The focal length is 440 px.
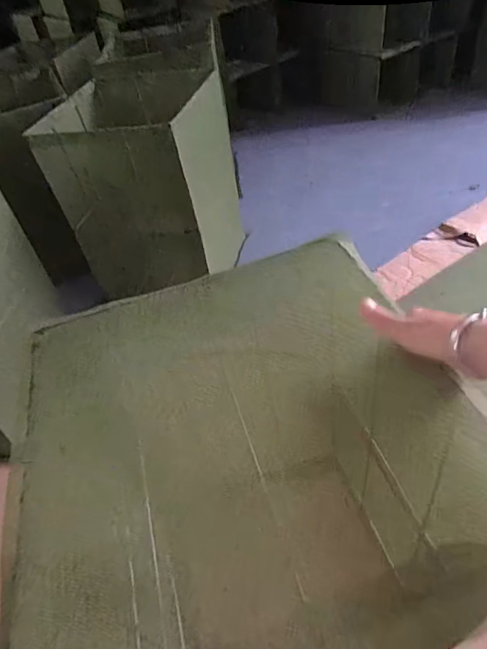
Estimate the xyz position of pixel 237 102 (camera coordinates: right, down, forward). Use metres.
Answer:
(-0.030, -1.197, 2.381)

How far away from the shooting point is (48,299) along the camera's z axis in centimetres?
122.5

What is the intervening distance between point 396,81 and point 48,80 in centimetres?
160.8

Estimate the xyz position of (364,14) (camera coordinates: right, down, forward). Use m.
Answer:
(0.555, -1.429, 2.031)

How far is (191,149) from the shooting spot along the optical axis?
108.3 centimetres

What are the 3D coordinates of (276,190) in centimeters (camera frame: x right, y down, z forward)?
(14.1, -57.9, 190.8)

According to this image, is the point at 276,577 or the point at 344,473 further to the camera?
the point at 344,473

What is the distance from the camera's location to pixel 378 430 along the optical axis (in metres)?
0.385

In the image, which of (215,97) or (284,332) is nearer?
(284,332)

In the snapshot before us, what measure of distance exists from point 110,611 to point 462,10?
2802mm

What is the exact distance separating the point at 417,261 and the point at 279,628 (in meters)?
1.277

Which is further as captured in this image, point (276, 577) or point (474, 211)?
point (474, 211)

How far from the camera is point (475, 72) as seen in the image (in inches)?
90.13

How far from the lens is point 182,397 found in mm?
445

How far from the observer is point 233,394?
439mm

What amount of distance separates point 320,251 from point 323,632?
0.409m

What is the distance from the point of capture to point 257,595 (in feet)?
1.041

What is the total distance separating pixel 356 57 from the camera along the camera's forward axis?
2.173 meters

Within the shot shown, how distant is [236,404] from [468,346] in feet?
0.690

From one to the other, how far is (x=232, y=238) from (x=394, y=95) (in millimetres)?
1411

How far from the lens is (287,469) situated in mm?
381

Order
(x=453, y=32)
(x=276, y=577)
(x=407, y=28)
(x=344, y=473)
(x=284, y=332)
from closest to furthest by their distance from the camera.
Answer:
1. (x=276, y=577)
2. (x=344, y=473)
3. (x=284, y=332)
4. (x=407, y=28)
5. (x=453, y=32)

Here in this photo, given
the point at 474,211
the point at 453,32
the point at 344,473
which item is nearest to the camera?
the point at 344,473
